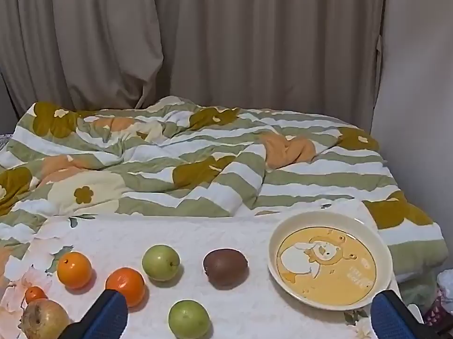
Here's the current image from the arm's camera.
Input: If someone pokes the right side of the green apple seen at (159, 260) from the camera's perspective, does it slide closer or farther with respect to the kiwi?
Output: Farther.
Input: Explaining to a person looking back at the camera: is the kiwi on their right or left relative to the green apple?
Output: Left.
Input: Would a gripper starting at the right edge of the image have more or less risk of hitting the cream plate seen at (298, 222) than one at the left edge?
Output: More.
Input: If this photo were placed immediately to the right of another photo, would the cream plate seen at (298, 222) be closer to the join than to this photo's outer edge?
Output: No.
